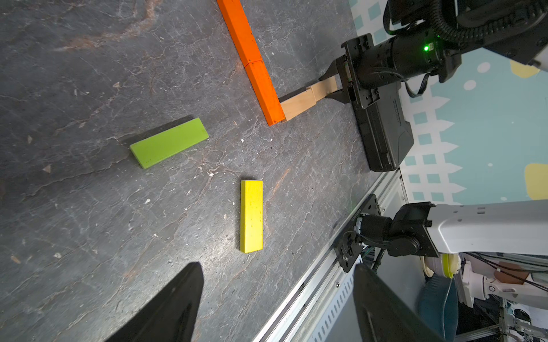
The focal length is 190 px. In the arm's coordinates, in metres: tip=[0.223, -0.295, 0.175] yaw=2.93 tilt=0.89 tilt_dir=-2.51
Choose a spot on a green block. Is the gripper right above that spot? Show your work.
Green block: at (155, 148)
Going straight down, the gripper lands at: (186, 230)
Error right in the picture ≈ -0.040 m
Error up in the picture ≈ 0.081 m
Picture right, in the arm's axes = (cos(yaw), sin(yaw)) = (cos(2.93), sin(2.93)) = (-0.978, 0.210)
Picture up, in the arm's axes = (-sin(yaw), cos(yaw)) = (-0.210, -0.978)
Move = error right × picture right + error up × picture up = -0.040 × (-0.978, 0.210) + 0.081 × (-0.210, -0.978) = (0.022, -0.088) m
Target = tip + move = (0.223, -0.295) + (0.022, -0.088) = (0.245, -0.383) m
Distance to move = √(0.022² + (-0.088)²) = 0.091 m
Lined up (within 0.02 m)? 0.091 ≥ 0.02, so no
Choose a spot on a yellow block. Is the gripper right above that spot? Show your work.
Yellow block: at (252, 187)
Going straight down, the gripper lands at: (186, 230)
Error right in the picture ≈ 0.077 m
Error up in the picture ≈ 0.048 m
Picture right, in the arm's axes = (cos(yaw), sin(yaw)) = (cos(2.93), sin(2.93)) = (-0.978, 0.210)
Picture up, in the arm's axes = (-sin(yaw), cos(yaw)) = (-0.210, -0.978)
Move = error right × picture right + error up × picture up = 0.077 × (-0.978, 0.210) + 0.048 × (-0.210, -0.978) = (-0.085, -0.031) m
Target = tip + move = (0.223, -0.295) + (-0.085, -0.031) = (0.138, -0.326) m
Distance to move = √((-0.085)² + (-0.031)²) = 0.090 m
Lined up (within 0.02 m)? 0.090 ≥ 0.02, so no
